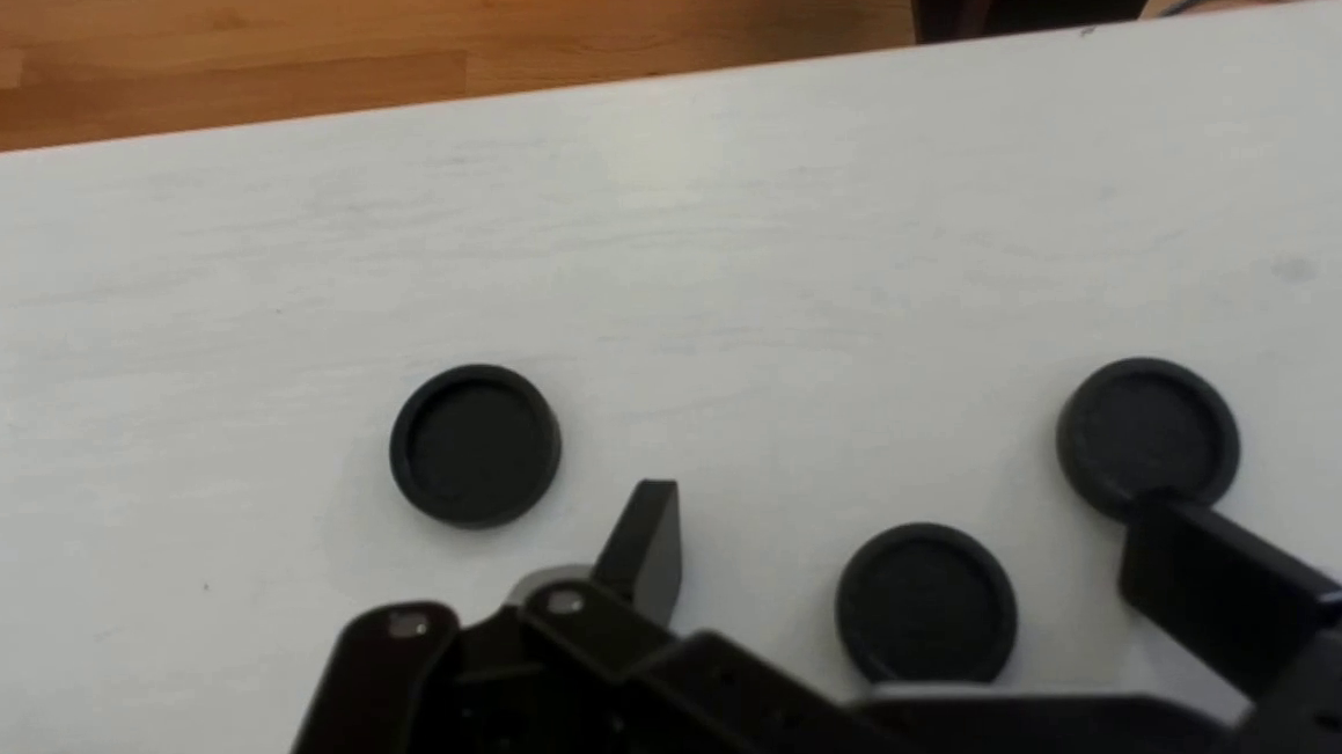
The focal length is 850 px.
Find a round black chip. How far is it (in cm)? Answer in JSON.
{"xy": [1144, 434], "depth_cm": 15.7}
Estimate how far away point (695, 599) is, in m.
0.16
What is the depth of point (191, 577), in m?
0.16
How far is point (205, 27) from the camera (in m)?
1.01
